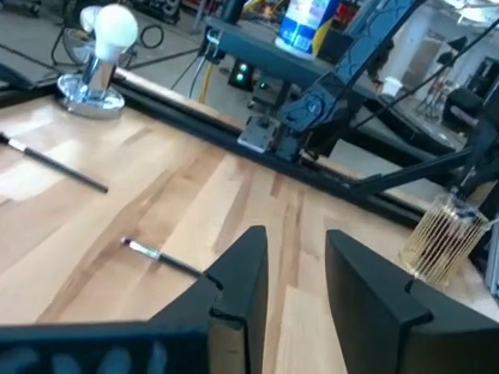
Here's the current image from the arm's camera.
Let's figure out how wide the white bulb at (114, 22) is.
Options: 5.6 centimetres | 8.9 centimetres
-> 5.6 centimetres
